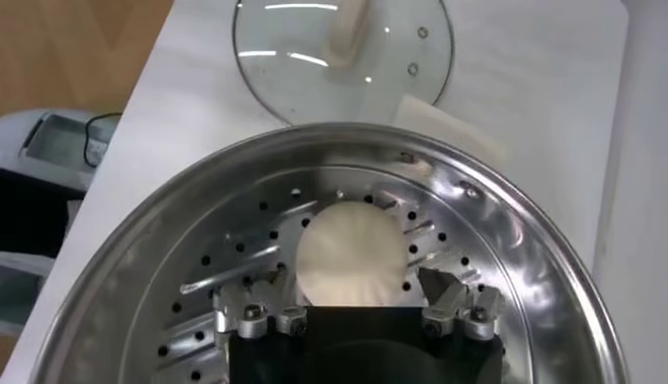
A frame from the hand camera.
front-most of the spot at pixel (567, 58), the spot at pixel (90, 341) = spot at pixel (90, 341)
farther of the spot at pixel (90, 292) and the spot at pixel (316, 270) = spot at pixel (316, 270)
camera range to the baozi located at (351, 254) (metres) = 0.209
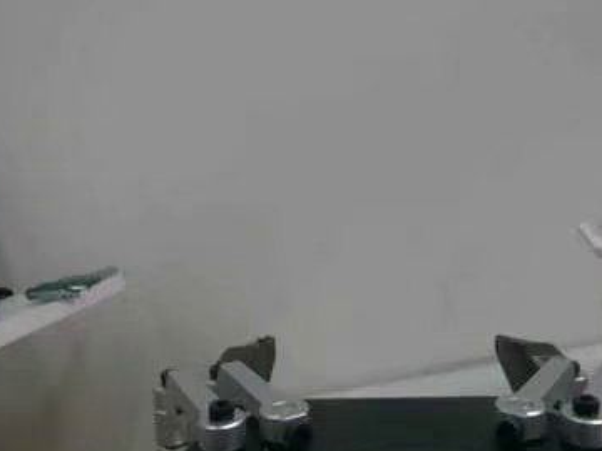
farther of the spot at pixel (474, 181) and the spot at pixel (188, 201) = spot at pixel (188, 201)
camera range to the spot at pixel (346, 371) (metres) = 0.694
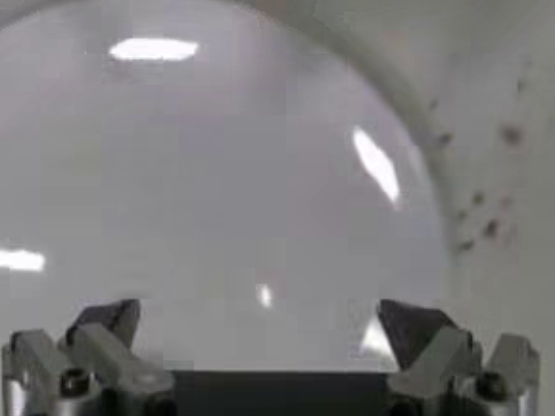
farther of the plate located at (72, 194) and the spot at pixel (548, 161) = spot at pixel (548, 161)
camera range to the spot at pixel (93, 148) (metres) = 0.333
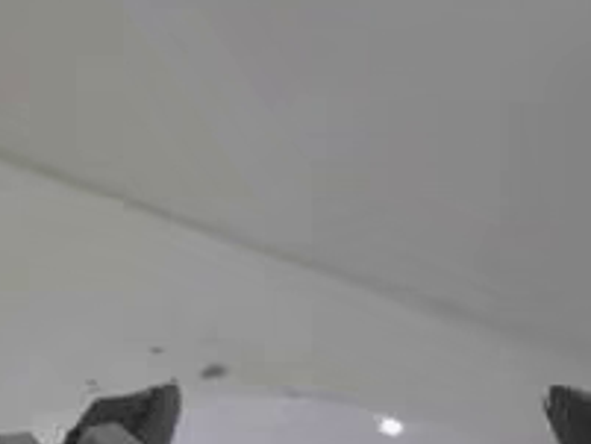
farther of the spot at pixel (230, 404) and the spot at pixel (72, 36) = spot at pixel (72, 36)
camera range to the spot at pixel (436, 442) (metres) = 0.406
